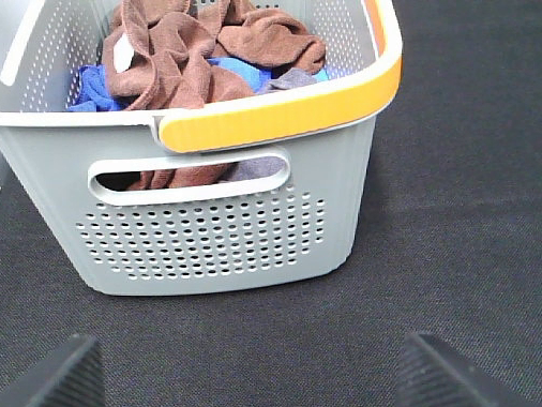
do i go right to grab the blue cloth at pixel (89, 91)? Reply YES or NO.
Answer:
NO
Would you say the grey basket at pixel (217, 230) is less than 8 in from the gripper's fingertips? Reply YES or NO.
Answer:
NO
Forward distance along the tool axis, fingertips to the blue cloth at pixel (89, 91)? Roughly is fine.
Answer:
16 in from the fingertips.
